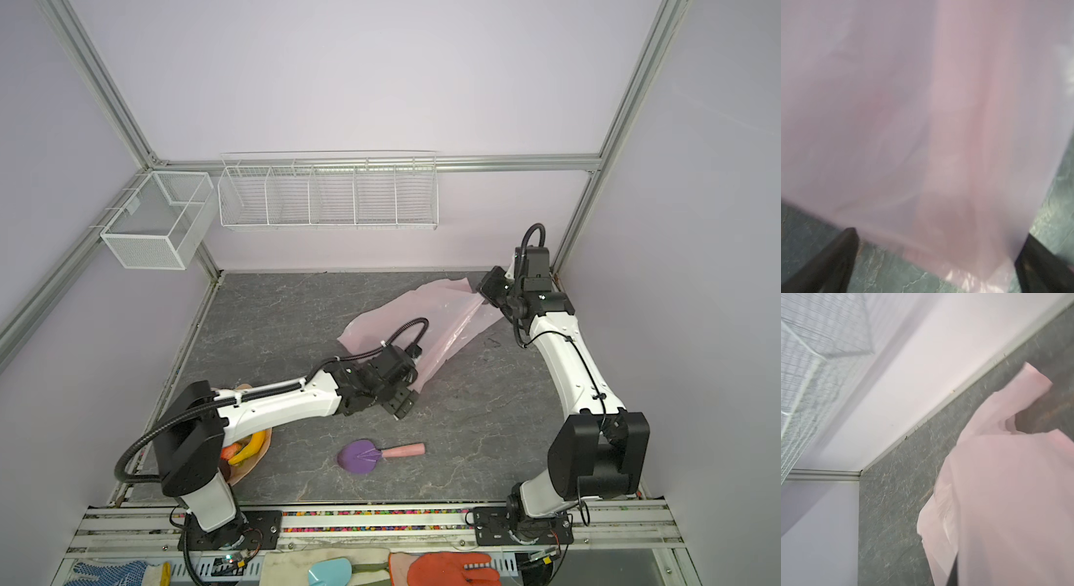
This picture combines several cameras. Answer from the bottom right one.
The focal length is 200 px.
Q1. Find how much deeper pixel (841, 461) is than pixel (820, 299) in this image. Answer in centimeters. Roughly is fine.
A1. 52

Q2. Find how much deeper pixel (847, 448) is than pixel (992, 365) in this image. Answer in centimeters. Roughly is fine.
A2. 34

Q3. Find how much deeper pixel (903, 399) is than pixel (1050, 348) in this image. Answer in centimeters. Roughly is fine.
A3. 24

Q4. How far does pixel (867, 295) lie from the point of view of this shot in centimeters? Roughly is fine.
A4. 34

